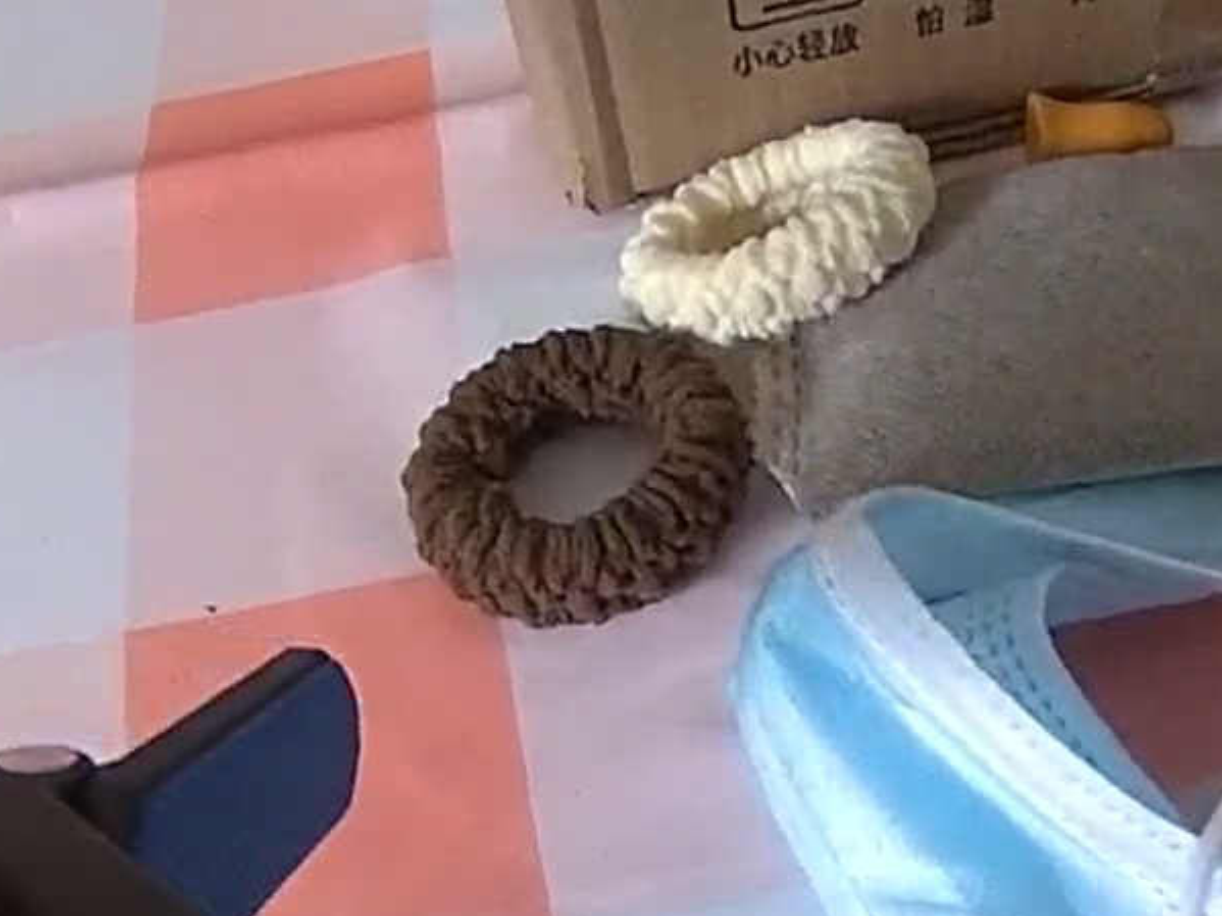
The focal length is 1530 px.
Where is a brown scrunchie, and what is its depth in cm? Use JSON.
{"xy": [608, 562], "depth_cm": 19.3}
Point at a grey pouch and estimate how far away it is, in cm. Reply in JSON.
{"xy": [1118, 313], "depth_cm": 20.3}
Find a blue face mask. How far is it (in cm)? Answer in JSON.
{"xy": [1006, 876], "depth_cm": 14.4}
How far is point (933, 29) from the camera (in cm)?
22.9
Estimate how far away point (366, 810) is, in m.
0.180
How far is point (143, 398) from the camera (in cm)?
22.1
